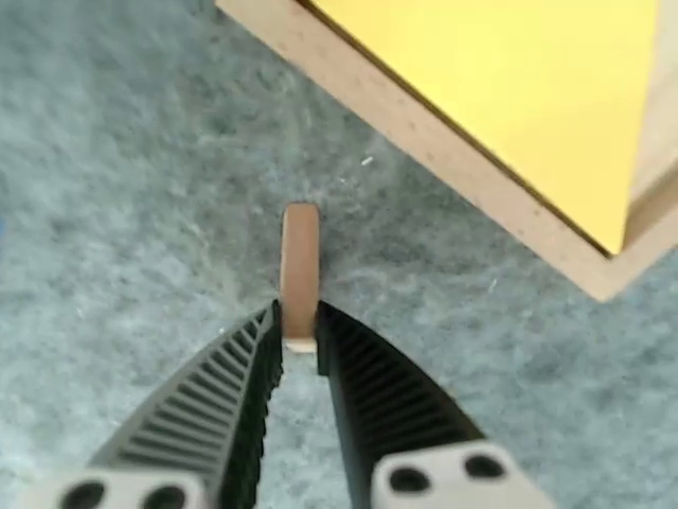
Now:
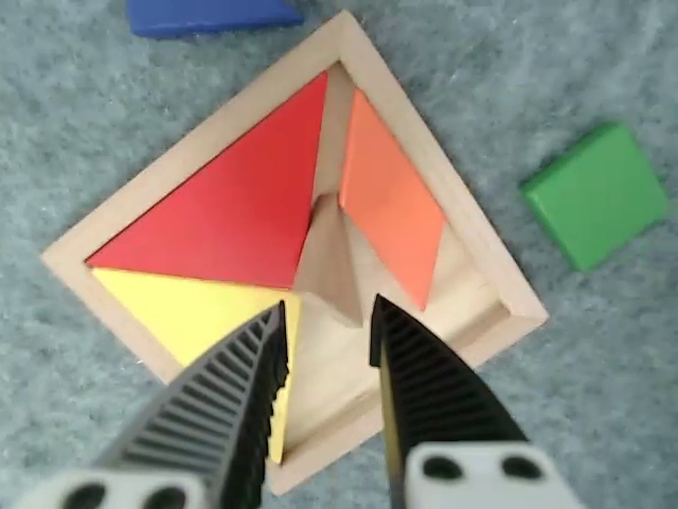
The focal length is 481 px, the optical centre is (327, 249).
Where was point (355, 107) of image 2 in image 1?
out of view
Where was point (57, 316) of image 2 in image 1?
[246, 154]
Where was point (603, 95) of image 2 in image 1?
out of view
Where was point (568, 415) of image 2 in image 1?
out of view
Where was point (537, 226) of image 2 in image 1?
out of view
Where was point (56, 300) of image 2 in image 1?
[238, 129]
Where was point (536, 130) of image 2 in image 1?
out of view
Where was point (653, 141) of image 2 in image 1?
out of view
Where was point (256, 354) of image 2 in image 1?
on the gripper
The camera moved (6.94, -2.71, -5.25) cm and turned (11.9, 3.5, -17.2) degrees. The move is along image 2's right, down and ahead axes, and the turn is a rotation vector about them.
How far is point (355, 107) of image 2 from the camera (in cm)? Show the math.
Match in image 1: out of view, so can't triangulate
Depth by eye ≈ 14.4 cm
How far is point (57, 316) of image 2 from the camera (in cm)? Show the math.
Match in image 1: (246, 154)
Lens distortion: small
Corrected for the turn = (246, 154) rotated by (-11.9, -3.5, 17.2) degrees = (235, 230)
Parallax in x = 235 - 57 = 178 px
Pixels from centre = 235 - 327 = -92 px
Depth = (focal length × move right - pixels from centre × move ahead) / parallax = (481 × 6.94 - (-92) × (-5.25)) / 178 = (3338.14 - 483) / 178 = 2855.14 / 178 = 16.0 cm
